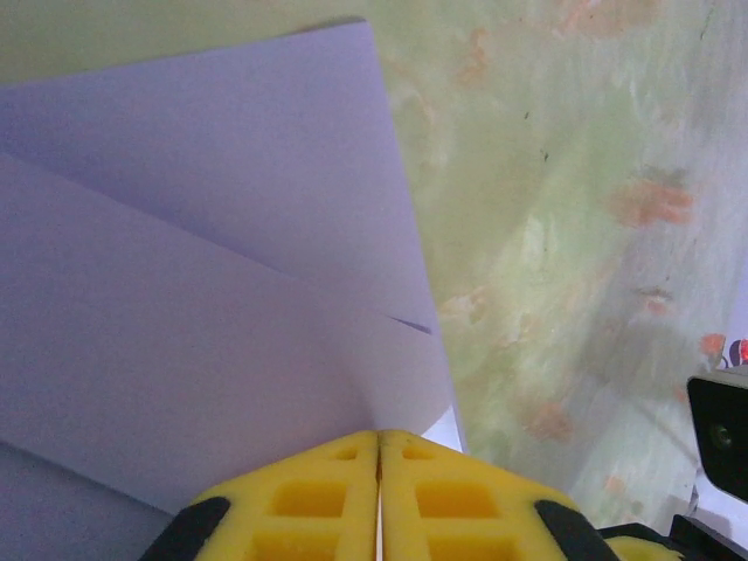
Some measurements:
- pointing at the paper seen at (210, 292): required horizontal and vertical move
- left by 2.4 cm, then up by 3.9 cm
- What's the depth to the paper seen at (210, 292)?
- 6.6 cm
